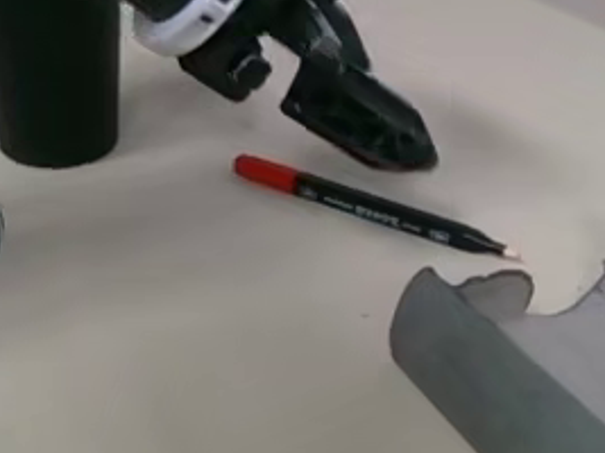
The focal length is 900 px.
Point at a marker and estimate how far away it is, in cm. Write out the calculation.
Position in the image: (370, 204)
Opposite edges: (233, 163), (507, 251)
Apparent size = √((507 − 233)² + (251 − 163)²) = 288 px
Physical size ≈ 12.4 cm
Depth = focal length × physical size ÷ apparent size = 900 × 12.4 ÷ 288 = 38.8 cm
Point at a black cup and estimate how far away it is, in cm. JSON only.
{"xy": [53, 69], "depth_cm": 38.8}
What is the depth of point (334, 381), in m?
0.284
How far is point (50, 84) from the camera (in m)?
0.391
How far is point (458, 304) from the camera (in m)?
0.270
